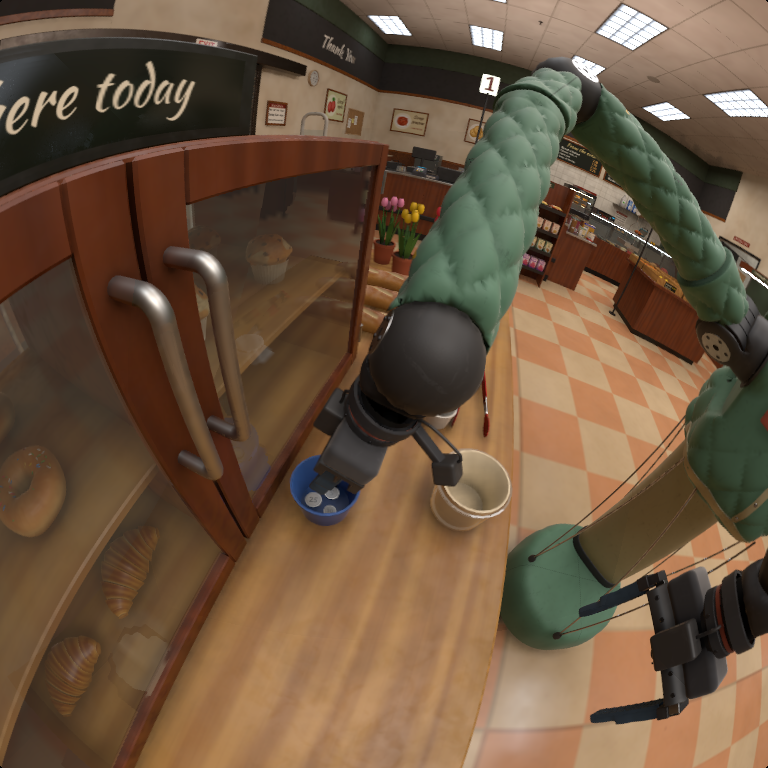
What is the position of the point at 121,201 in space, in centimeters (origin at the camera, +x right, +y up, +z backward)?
(-12.0, 8.3, -9.8)

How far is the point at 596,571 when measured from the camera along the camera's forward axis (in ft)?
2.968

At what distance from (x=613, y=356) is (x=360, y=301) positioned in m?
3.150

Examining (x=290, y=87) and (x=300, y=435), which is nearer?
(x=300, y=435)

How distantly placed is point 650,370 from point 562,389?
1.684m

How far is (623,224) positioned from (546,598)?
868.7 cm

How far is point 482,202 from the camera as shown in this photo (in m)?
0.218

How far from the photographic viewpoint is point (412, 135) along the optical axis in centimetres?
622.7

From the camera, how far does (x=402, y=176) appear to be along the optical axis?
353.0cm

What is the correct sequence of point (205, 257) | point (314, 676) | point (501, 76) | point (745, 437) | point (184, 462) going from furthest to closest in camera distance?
point (501, 76), point (745, 437), point (314, 676), point (184, 462), point (205, 257)

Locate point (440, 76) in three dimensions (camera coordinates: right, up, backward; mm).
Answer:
(1297, 7058, -5050)

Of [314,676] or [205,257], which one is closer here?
[205,257]

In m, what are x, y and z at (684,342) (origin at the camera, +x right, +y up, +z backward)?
(3.995, 0.552, -3.013)

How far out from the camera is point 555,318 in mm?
3010

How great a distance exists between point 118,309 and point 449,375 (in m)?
0.195

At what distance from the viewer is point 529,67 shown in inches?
164.45

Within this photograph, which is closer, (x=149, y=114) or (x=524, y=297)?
(x=149, y=114)

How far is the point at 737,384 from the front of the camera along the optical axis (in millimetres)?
414

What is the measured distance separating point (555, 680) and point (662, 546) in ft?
2.226

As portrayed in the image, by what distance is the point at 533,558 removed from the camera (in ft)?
3.134

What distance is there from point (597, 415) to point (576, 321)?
1554 millimetres

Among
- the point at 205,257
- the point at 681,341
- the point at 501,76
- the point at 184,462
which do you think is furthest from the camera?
the point at 501,76

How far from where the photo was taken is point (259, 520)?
1.324 ft
